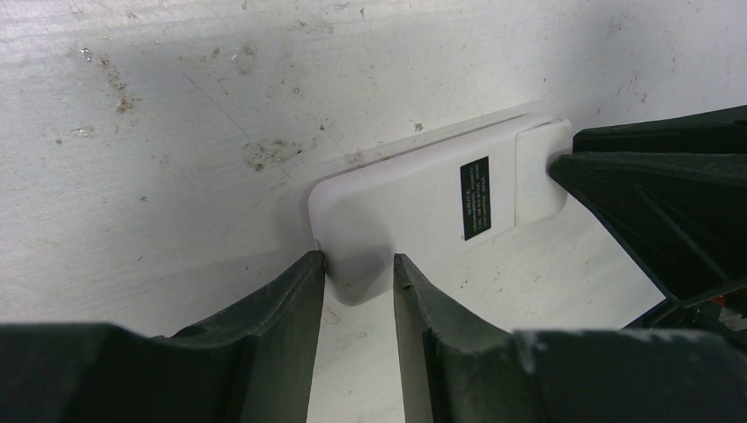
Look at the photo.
**Question:** In this wrist-cam shot, is the dark label on the left or the right side of the fingers?
**Answer:** Right, that's it.

**Question:** How much farther forward along the gripper's pointing direction is the dark label than the fingertips? A rough figure will do.
**Answer:** Around 4 centimeters to go.

